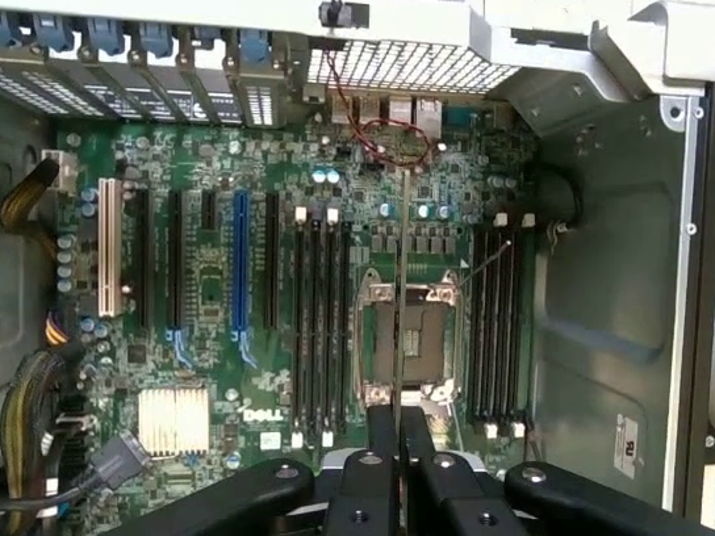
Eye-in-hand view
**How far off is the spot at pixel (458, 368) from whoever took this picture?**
37.0 centimeters

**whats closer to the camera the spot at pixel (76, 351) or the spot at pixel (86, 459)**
the spot at pixel (76, 351)

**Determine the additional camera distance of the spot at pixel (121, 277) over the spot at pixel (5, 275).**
4.9 centimeters

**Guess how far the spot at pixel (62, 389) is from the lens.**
32.4 centimeters

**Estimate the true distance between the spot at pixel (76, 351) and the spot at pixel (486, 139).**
29.2 centimeters

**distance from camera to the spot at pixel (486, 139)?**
36.4 centimeters

